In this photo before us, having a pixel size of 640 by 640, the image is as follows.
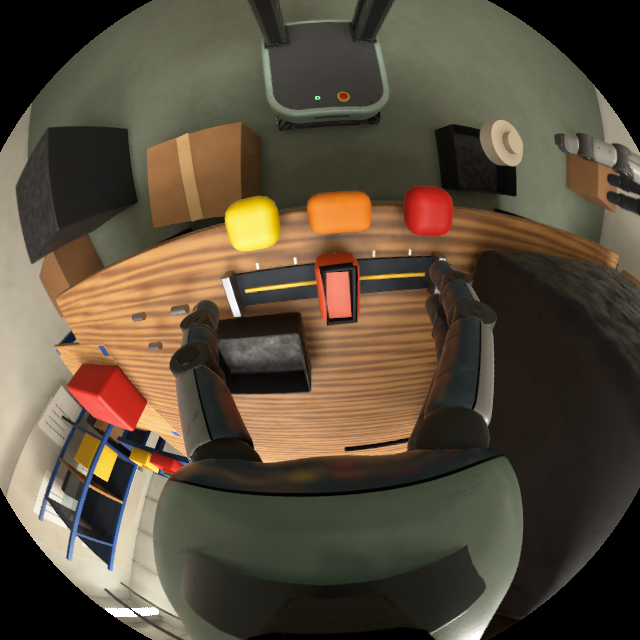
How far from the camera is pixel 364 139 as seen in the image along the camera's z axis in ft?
2.600

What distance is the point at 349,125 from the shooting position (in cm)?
72.3

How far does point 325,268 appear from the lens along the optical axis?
0.810 feet

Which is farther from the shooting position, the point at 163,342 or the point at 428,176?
the point at 428,176

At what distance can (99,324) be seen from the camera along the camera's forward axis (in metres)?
0.360

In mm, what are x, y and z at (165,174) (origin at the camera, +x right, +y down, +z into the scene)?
(-630, -593, 587)

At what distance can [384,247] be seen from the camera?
29.3cm

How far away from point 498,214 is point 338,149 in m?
0.892

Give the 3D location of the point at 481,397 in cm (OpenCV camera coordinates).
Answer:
(3.8, 1.8, 3.9)

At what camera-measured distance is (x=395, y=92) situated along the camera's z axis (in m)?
0.614

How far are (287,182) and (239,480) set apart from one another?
45.30 inches

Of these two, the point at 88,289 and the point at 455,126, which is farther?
the point at 455,126

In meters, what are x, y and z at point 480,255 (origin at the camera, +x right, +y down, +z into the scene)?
(0.257, -0.103, 0.272)

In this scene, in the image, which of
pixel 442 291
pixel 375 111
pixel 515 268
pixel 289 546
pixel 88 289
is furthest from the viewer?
pixel 375 111

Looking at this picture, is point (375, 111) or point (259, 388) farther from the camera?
point (375, 111)

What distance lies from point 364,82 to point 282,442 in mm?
1361

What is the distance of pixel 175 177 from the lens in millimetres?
604

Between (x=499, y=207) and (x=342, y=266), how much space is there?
146.5cm

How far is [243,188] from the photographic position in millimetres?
690

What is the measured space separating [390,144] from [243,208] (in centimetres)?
104.3

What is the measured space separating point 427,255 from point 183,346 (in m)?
0.331

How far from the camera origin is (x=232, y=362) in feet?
1.358

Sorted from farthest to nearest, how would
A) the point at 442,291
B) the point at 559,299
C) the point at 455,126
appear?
1. the point at 455,126
2. the point at 559,299
3. the point at 442,291
